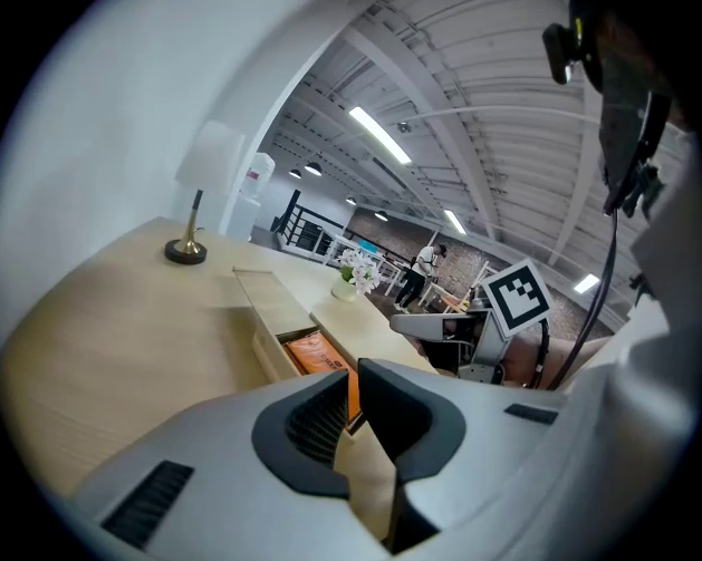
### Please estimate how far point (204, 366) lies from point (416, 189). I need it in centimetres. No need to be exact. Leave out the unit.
443

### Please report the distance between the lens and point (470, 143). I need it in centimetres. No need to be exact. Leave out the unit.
161

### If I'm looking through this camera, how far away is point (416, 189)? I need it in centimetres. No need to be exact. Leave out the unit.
355

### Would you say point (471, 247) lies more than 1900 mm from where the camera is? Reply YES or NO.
YES

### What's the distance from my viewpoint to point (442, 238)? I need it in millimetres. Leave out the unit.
4578

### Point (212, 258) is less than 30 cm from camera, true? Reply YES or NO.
NO

